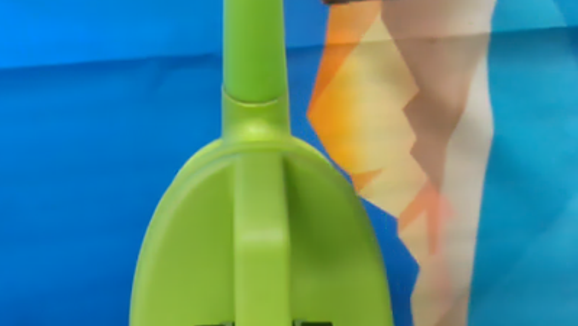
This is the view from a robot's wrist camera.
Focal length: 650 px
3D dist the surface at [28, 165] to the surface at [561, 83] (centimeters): 37.8
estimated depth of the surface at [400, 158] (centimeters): 46.7
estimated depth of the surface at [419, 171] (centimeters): 47.0
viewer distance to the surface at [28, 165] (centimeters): 42.5
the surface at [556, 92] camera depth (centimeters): 48.2
